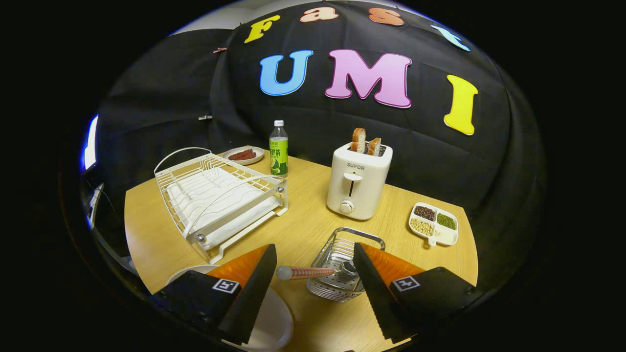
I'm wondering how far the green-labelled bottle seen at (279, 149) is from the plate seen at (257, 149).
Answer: 313 mm
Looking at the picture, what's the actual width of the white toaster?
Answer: 116 mm
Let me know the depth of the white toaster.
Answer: 309 mm
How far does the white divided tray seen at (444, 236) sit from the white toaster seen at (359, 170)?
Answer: 294 mm
